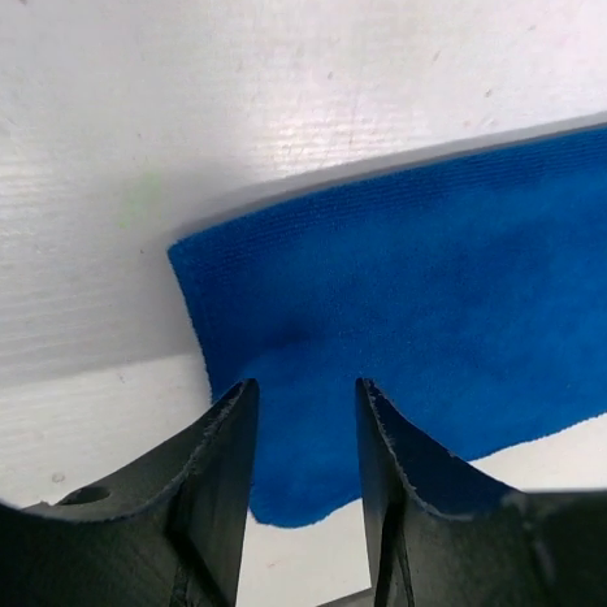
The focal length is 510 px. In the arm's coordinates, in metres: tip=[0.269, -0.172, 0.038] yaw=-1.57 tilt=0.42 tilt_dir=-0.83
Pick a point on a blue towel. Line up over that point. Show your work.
Blue towel: pixel (523, 289)
Where the gripper would land: (287, 336)
Offset right in the image ≈ 0.090 m
Offset up in the image ≈ 0.003 m
Image right, in the arm's axes = (cos(yaw), sin(yaw)) = (cos(-1.57), sin(-1.57)) = (0.001, -1.000)
Image up, in the arm's axes = (-sin(yaw), cos(yaw)) = (1.000, 0.001)
Move = offset right · image right + offset up · image up = 0.090 · (0.001, -1.000) + 0.003 · (1.000, 0.001) = (0.003, -0.090) m
Target = tip + move = (0.269, -0.172) + (0.003, -0.090) = (0.272, -0.262) m
Length of the move = √(0.003² + (-0.090)²) = 0.090 m
Lined up already (within 0.02 m)? 0.090 ≥ 0.02, so no
